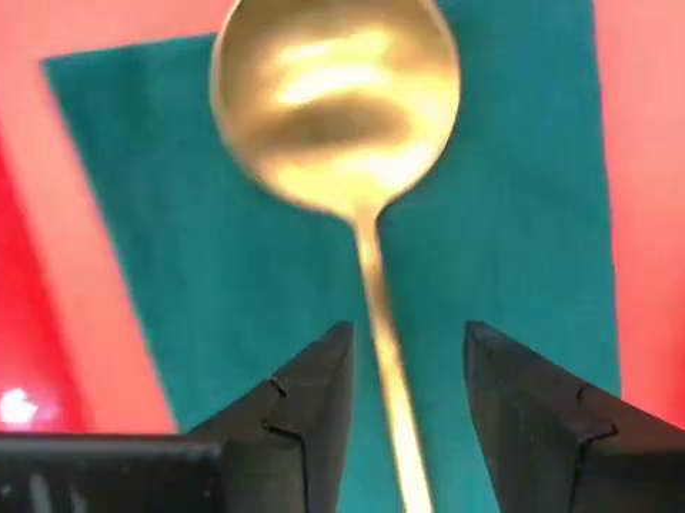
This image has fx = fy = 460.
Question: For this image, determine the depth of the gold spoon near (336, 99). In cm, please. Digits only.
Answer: 11.1

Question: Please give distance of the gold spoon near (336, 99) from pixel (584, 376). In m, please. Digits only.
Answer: 0.104

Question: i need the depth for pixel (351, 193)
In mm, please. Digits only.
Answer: 117

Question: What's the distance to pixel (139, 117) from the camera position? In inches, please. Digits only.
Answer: 4.6

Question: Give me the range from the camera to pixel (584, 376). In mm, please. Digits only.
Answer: 131

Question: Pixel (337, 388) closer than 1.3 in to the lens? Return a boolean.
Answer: False

